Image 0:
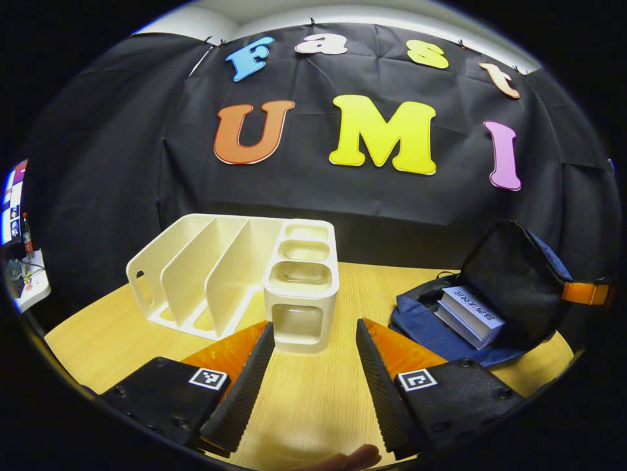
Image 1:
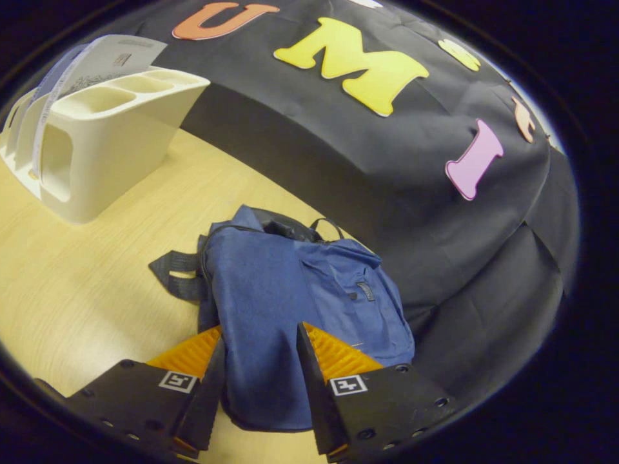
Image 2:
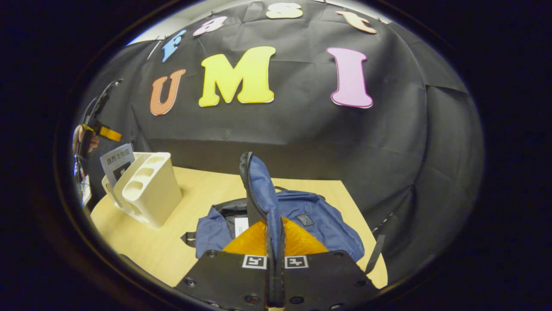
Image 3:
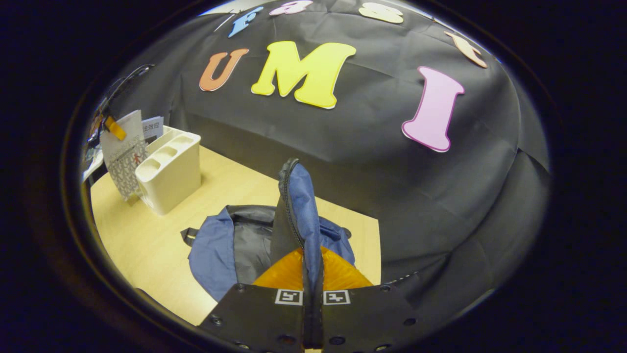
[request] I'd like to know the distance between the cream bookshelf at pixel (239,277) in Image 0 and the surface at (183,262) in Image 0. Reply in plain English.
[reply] Approximately 12.0 centimeters.
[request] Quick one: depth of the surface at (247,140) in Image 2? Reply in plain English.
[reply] About 56.4 centimeters from the camera.
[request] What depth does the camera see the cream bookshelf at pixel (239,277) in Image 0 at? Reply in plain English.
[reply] Looks like 38.6 centimeters.
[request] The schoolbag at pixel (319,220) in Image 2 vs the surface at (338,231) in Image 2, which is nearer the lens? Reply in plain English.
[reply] I'd say the surface at (338,231) in Image 2.
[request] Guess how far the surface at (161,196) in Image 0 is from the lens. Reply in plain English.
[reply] Around 70.3 centimeters.
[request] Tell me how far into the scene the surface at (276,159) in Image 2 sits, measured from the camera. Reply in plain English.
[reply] Somewhere near 59.2 centimeters.
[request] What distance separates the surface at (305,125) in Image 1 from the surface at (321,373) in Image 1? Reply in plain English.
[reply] That's roughly 56.0 centimeters.
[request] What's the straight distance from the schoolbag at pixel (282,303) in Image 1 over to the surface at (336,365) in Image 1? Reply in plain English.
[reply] Around 11.0 centimeters.
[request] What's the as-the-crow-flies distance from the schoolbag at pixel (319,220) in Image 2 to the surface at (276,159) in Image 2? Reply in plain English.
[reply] I get 34.1 centimeters.
